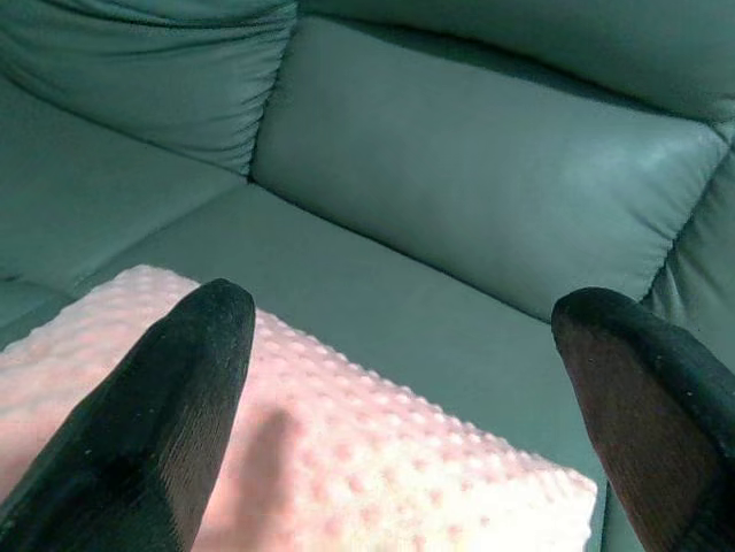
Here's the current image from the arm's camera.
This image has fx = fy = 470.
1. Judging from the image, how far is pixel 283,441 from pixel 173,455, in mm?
They're about 195 millimetres apart.
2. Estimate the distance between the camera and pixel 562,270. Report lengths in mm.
Roughly 533 millimetres.
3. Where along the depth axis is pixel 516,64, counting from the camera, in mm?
The depth is 538 millimetres.
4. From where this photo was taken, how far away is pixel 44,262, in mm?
Roughly 488 millimetres.
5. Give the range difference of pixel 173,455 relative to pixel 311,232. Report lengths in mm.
My estimate is -531 millimetres.
